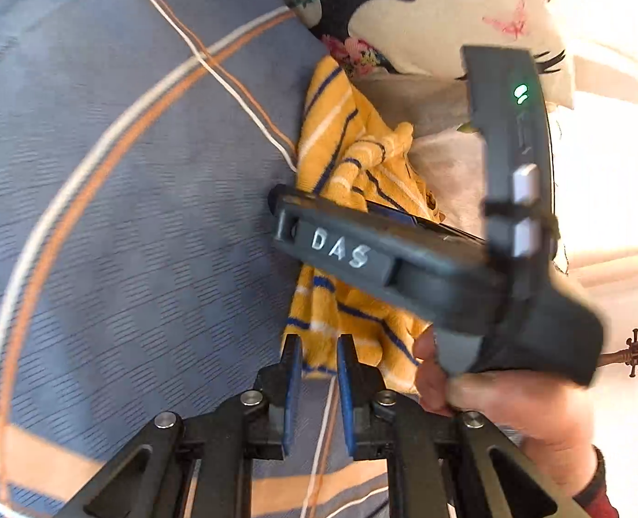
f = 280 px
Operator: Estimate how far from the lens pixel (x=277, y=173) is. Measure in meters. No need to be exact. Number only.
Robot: 0.16
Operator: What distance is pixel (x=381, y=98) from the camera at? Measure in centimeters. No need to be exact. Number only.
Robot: 35
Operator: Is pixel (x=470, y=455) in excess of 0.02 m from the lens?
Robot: yes
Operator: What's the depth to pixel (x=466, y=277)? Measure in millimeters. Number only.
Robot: 69
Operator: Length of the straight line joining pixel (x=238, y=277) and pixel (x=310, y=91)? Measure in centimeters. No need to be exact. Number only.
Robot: 14
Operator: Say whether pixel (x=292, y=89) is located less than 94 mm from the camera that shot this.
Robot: no
